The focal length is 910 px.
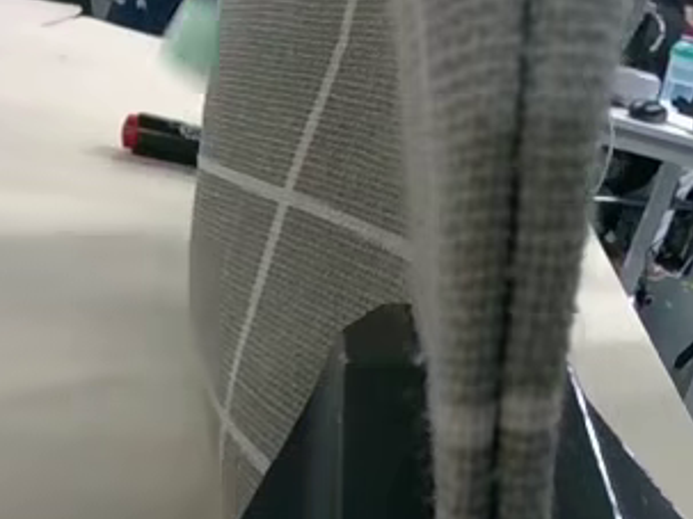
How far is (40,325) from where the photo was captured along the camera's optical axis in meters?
0.246

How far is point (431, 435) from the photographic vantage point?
0.063 metres

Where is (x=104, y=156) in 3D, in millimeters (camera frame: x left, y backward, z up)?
(110, -414, 47)

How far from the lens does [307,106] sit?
12.5 centimetres

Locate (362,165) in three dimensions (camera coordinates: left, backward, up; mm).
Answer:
(-2, -114, 12)

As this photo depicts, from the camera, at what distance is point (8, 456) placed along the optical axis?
0.621ft

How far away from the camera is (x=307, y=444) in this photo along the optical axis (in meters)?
0.070

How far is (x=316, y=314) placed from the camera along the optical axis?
11.7 cm

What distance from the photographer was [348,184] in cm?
11.6

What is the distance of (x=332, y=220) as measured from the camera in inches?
4.60

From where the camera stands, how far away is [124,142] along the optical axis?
428mm
